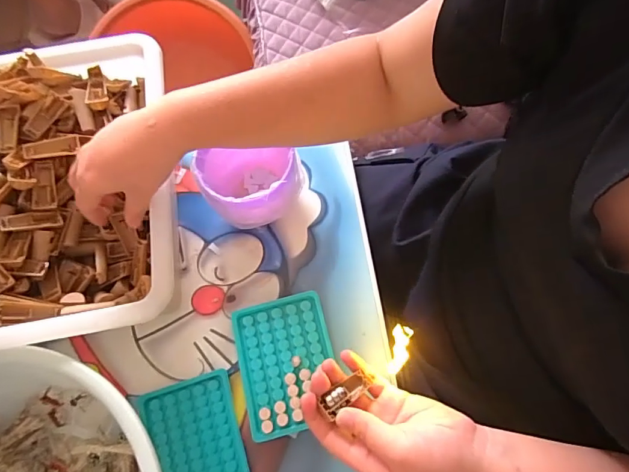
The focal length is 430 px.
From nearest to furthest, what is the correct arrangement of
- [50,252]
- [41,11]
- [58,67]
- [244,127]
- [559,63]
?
[559,63]
[244,127]
[50,252]
[58,67]
[41,11]

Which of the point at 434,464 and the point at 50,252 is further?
the point at 50,252

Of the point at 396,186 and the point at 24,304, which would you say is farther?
the point at 396,186

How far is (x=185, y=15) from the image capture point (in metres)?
0.851

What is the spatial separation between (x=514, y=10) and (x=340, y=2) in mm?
543

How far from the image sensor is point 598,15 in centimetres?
21.9

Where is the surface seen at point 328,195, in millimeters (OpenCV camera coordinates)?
(18, -50, 543)

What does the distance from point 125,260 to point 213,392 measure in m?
0.166

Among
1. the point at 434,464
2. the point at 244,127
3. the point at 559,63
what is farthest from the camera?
the point at 244,127

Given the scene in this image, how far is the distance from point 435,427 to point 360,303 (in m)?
0.192

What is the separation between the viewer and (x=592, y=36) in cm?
22.4

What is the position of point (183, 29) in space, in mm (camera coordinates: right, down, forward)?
(-257, -404, 860)

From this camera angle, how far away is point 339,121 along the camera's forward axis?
1.325 ft

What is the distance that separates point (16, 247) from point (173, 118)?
8.29 inches

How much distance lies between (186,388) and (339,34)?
1.892ft

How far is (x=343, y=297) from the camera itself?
50.0 cm

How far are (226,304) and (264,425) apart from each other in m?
0.143

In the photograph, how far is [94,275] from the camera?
1.476 ft

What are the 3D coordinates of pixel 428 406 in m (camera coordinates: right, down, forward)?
(0.092, 0.137, 0.347)

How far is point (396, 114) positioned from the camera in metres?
0.402

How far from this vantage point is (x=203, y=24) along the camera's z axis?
860 millimetres

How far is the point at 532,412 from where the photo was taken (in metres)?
0.345

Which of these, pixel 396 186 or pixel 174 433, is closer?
pixel 174 433
